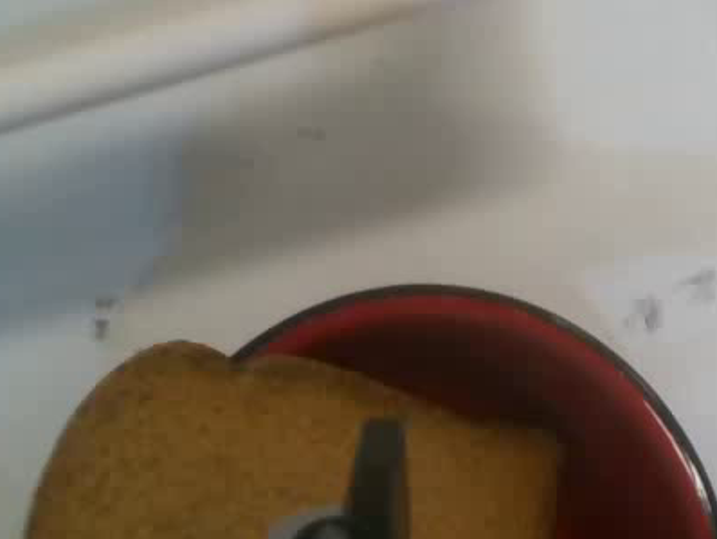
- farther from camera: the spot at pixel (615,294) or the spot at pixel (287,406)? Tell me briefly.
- The spot at pixel (615,294) is more distant.
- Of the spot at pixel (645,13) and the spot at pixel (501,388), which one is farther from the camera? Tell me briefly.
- Probably the spot at pixel (645,13).
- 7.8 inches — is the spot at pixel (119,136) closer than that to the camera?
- no
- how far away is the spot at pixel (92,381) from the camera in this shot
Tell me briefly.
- Somewhere near 14.4 inches.
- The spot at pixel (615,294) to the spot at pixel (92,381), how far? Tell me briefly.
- About 6.8 inches.
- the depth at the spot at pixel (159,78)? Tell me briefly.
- Roughly 10.3 inches from the viewpoint.
